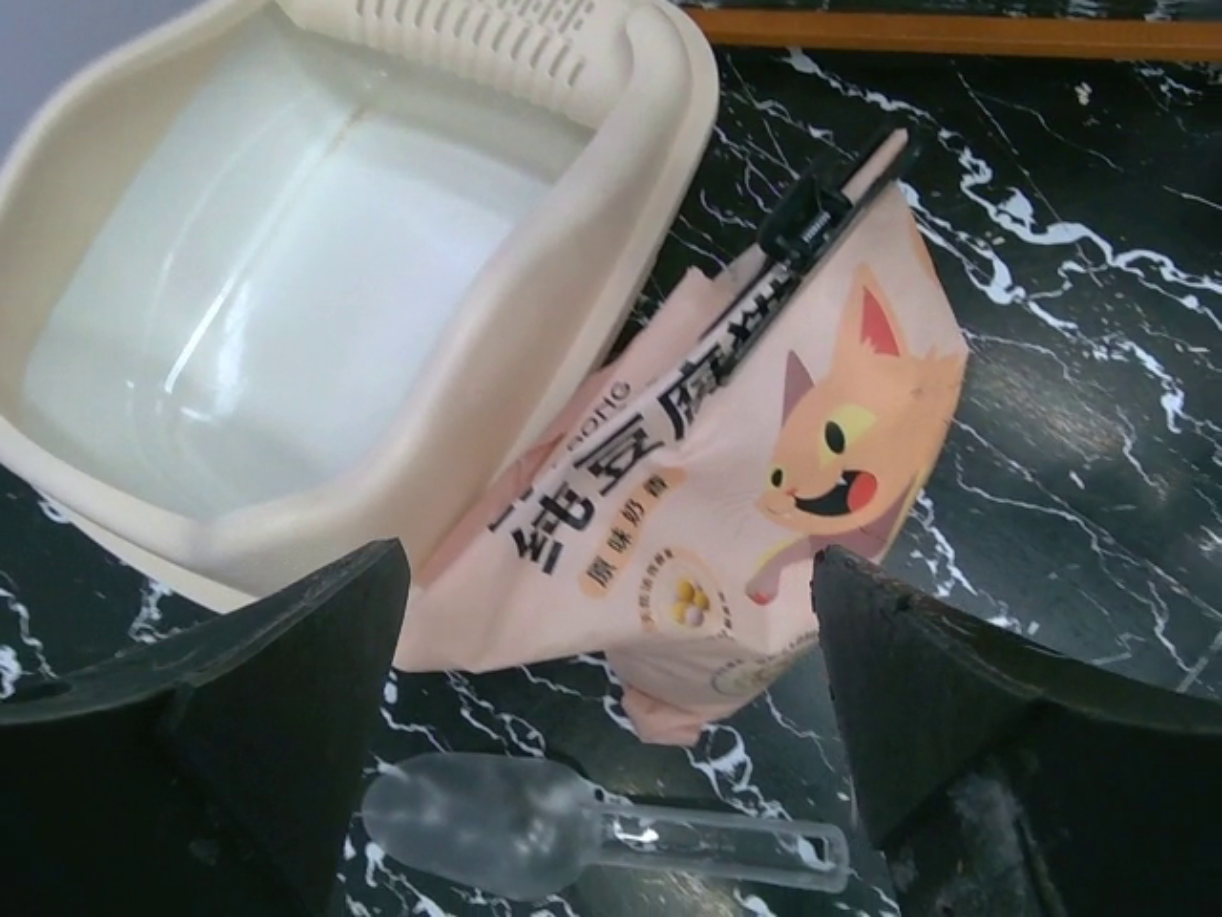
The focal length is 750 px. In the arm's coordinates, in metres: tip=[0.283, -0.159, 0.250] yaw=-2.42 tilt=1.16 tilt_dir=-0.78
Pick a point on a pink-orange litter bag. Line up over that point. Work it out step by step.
Pink-orange litter bag: at (652, 539)
Spot straight below the gripper: (653, 613)
Offset right in the image ≈ 0.001 m
Offset up in the image ≈ 0.025 m
Image right, in the arm's axes = (cos(yaw), sin(yaw)) = (cos(-2.42), sin(-2.42)) = (-0.751, -0.661)
Image up, in the arm's axes = (-sin(yaw), cos(yaw)) = (0.661, -0.751)
Move = offset right × image right + offset up × image up = 0.001 × (-0.751, -0.661) + 0.025 × (0.661, -0.751) = (0.016, -0.019) m
Goal = tip + move = (0.283, -0.159) + (0.016, -0.019) = (0.299, -0.178) m
Length of the move = √(0.016² + (-0.019)²) = 0.025 m
Lined up before moving (within 0.02 m)? 0.025 ≥ 0.02, so no
